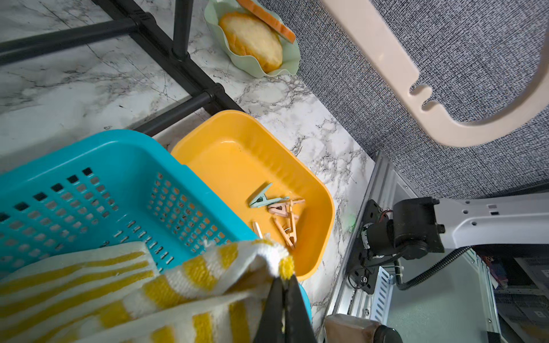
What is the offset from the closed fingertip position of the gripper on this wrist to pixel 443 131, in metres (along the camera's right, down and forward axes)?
(0.113, -0.079, 0.038)

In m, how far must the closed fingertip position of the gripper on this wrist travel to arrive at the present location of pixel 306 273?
0.181

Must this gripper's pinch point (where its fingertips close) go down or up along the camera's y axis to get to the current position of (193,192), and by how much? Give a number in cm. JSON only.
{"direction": "up", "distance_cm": 3.5}

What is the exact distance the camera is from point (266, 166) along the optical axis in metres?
0.352

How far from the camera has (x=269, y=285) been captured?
0.086m

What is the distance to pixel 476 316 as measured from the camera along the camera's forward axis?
540mm

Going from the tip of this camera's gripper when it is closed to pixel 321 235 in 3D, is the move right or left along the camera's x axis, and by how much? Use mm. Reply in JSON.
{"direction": "right", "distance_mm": 65}

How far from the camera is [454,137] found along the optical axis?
13.5 centimetres

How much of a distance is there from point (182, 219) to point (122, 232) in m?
0.079

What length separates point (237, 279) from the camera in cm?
9.4

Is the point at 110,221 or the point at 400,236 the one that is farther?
the point at 400,236

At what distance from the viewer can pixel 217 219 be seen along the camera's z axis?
176 mm

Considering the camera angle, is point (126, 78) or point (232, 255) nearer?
point (232, 255)

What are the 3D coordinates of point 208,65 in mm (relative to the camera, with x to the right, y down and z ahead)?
(-145, -206, 384)

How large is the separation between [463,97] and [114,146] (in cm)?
66.0

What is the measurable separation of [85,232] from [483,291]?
0.983m

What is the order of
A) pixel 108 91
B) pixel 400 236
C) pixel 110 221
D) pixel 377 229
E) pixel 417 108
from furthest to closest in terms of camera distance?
pixel 377 229, pixel 400 236, pixel 108 91, pixel 110 221, pixel 417 108

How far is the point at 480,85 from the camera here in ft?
1.403

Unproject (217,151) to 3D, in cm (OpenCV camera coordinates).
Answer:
(-10.4, -3.6, 31.8)

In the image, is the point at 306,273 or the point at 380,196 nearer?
the point at 306,273

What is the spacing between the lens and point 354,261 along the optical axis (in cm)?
37.1

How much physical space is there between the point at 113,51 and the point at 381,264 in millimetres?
584

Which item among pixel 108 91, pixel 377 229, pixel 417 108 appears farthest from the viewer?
pixel 377 229

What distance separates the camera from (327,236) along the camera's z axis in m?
0.298

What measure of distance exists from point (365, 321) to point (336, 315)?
0.182 ft

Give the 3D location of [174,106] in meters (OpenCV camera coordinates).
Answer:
(-0.174, -0.105, 0.314)

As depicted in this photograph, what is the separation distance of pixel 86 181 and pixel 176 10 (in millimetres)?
237
